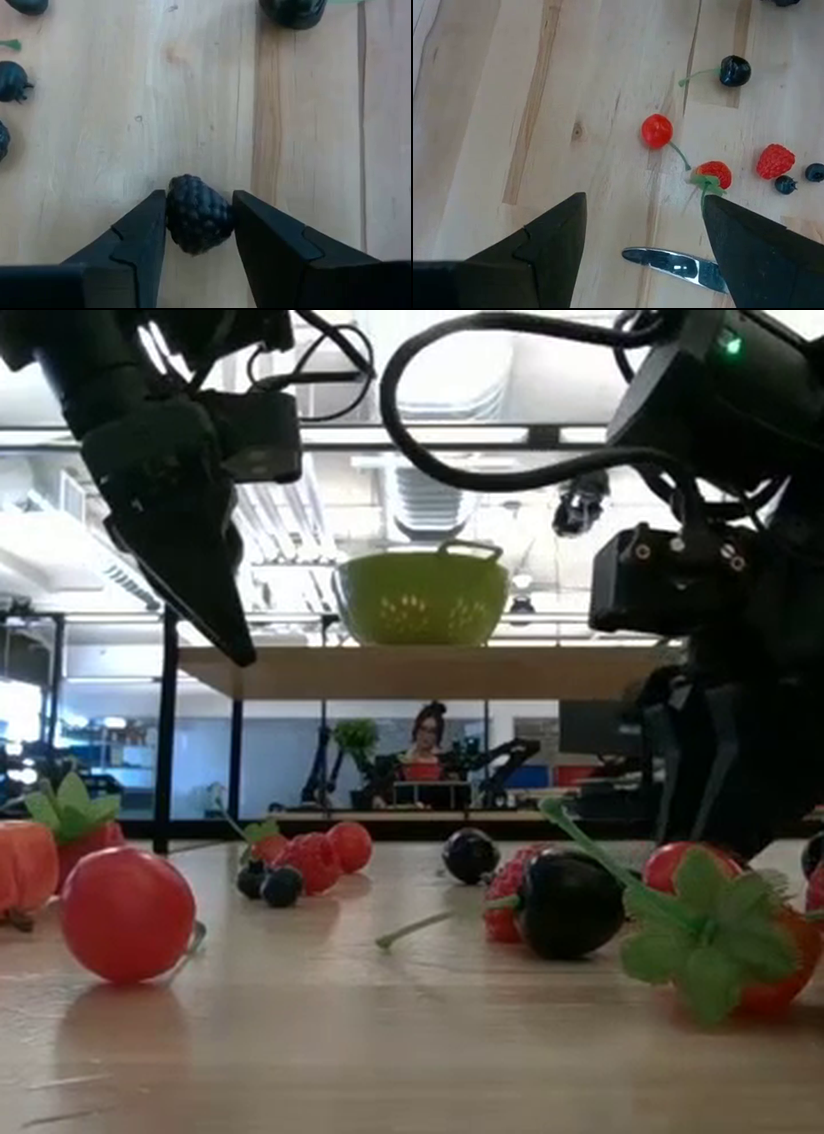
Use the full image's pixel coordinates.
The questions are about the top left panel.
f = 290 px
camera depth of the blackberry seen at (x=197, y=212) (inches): 4
